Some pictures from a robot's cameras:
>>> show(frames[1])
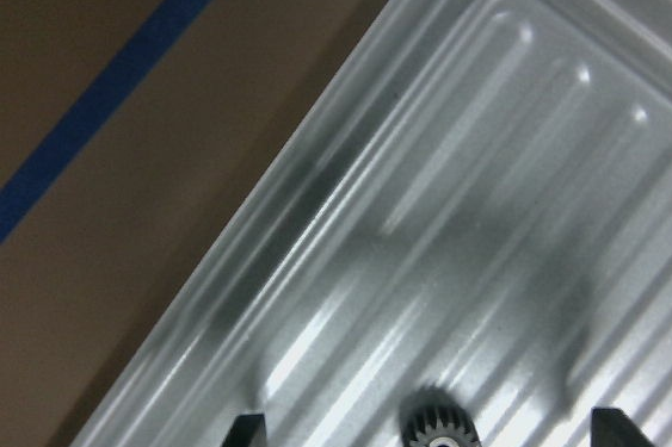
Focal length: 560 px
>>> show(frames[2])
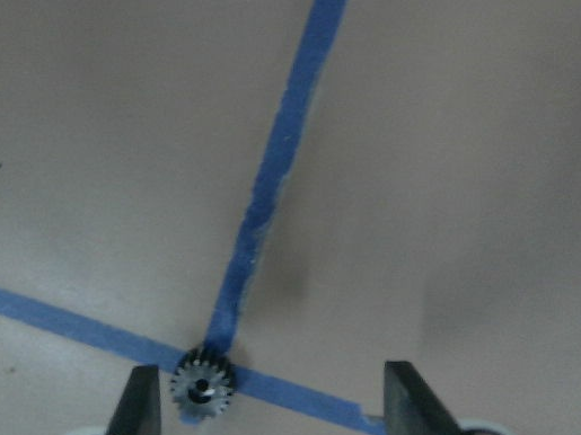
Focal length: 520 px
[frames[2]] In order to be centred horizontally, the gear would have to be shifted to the right.
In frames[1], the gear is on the right.
